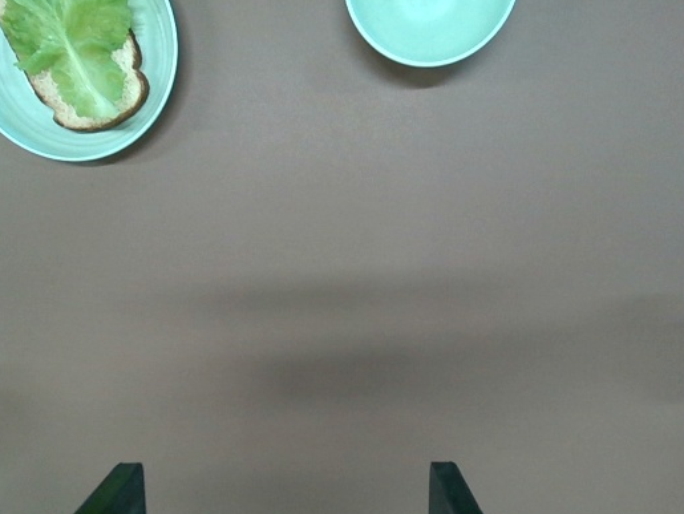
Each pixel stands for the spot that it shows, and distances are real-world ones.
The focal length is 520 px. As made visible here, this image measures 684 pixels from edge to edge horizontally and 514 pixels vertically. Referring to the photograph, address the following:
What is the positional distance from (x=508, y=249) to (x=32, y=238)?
0.457 m

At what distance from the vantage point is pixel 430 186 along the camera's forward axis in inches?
18.79

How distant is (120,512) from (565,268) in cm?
45.0

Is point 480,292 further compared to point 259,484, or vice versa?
point 259,484

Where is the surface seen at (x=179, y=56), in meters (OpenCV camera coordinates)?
(-0.146, -0.180, 0.464)

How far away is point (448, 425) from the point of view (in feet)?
1.681

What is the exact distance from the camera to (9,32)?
1.449ft

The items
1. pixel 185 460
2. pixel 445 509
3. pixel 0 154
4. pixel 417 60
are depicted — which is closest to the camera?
pixel 445 509

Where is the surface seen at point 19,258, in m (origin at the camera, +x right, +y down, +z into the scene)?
(-0.319, 0.001, 0.493)

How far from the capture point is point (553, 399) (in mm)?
507

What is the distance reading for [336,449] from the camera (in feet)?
1.699

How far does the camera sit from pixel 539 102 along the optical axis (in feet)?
1.526

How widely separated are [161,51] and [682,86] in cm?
45.6

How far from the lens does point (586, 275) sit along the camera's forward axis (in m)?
0.488

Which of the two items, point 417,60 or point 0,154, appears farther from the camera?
point 0,154

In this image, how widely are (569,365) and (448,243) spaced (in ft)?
0.557

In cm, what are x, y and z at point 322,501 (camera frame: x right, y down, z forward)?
(-2.1, 25.7, 52.7)

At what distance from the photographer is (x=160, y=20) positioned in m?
0.452

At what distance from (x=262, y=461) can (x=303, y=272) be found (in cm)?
20.5

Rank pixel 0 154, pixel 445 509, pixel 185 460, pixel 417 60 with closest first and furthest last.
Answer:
pixel 445 509
pixel 417 60
pixel 0 154
pixel 185 460

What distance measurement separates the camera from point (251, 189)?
48.0cm

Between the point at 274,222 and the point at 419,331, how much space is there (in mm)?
173

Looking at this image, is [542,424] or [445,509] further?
[542,424]
